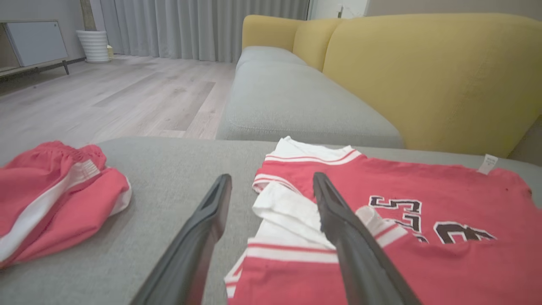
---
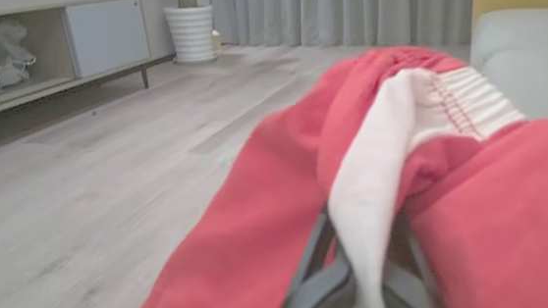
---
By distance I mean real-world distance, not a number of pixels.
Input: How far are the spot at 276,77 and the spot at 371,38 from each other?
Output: 114.8 cm
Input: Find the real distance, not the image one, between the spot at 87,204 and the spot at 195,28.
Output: 212.5 cm
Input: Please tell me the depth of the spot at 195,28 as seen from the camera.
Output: 335.4 cm
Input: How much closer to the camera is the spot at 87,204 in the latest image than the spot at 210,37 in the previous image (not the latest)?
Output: 172.7 cm
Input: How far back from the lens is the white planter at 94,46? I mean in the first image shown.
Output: 244.9 cm
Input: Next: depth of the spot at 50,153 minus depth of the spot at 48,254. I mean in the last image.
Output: 70.4 cm
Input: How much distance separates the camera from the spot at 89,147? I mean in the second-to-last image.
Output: 27.9 cm
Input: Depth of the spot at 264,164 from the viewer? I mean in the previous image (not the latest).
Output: 31.8 cm
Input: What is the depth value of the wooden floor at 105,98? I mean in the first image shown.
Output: 153.5 cm
